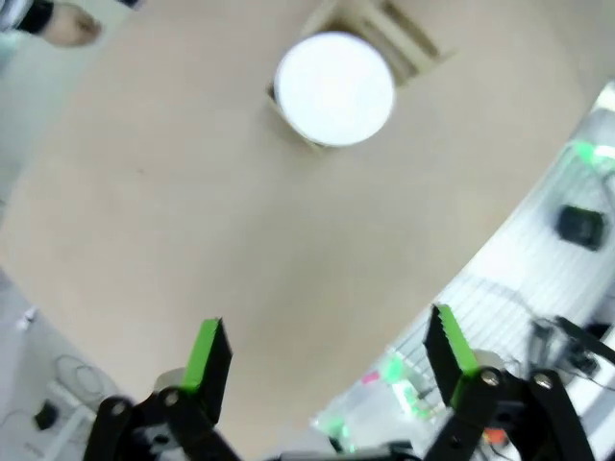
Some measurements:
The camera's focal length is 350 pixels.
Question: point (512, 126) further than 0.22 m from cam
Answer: Yes.

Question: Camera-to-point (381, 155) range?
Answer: Approximately 0.435 m.

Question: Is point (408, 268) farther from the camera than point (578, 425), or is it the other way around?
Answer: Point (408, 268).

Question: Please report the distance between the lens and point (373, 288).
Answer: Approximately 0.472 m.

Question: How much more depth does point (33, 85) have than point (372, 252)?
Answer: Approximately 0.724 m.

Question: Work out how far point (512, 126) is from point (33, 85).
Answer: Approximately 1.868 m.

